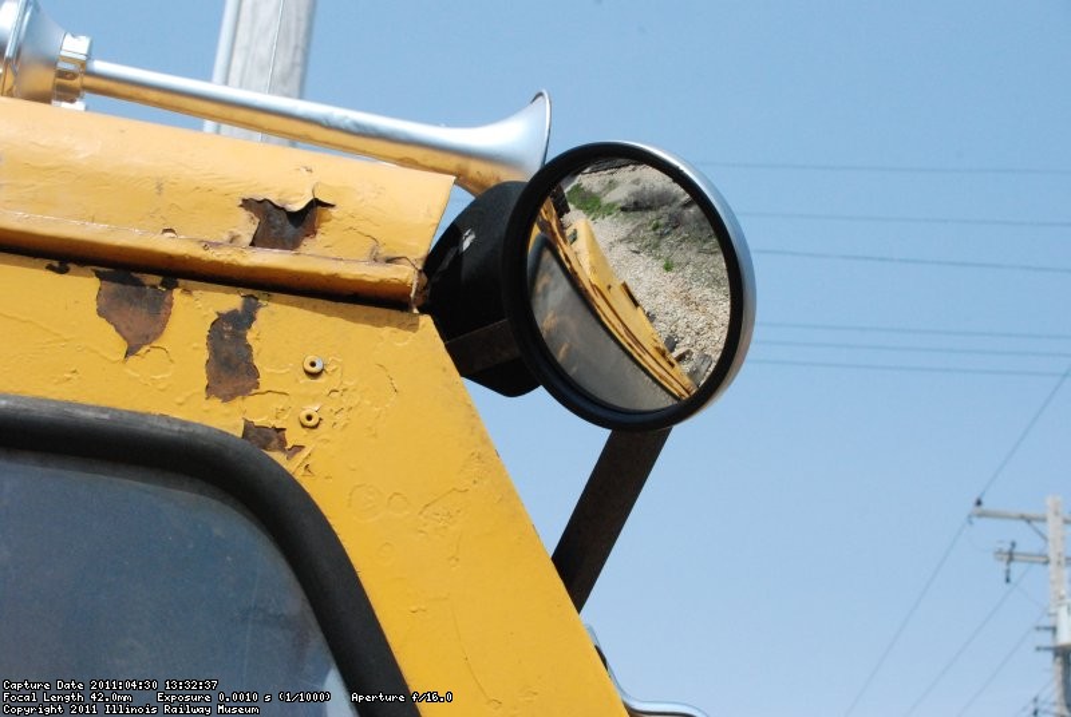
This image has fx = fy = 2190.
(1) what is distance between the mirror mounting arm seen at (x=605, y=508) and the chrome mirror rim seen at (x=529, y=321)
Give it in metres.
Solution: ~0.2 meters
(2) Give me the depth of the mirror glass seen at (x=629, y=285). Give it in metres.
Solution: ~1.6 meters
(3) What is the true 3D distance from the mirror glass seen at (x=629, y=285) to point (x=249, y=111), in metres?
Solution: ~0.5 meters
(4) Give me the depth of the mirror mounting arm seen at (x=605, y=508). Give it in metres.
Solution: ~1.7 meters
